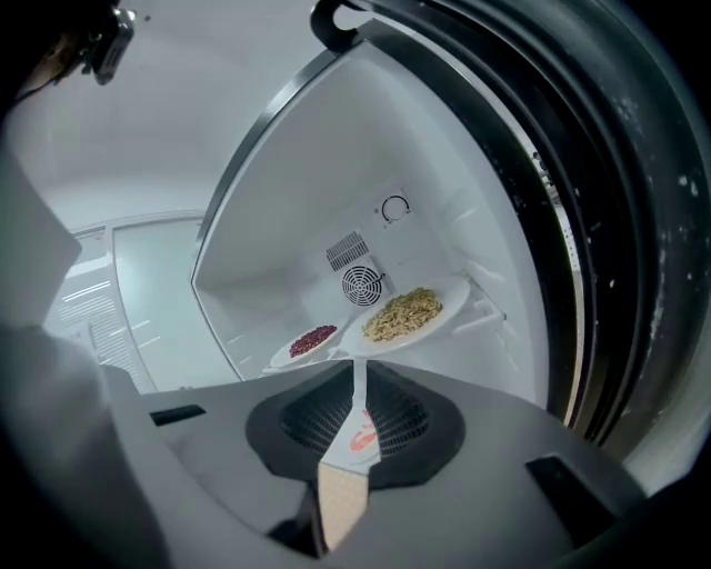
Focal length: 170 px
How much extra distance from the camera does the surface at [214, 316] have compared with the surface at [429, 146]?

0.165 m.

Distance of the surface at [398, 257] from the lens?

0.283 m.

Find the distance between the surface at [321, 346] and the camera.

0.211 m.

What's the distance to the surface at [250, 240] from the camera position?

0.210 m.

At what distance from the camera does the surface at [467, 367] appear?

0.267 m.

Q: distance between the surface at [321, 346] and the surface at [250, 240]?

0.175 m.

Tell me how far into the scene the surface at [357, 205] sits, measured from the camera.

0.283 m.

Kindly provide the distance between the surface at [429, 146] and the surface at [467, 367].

0.355 m.

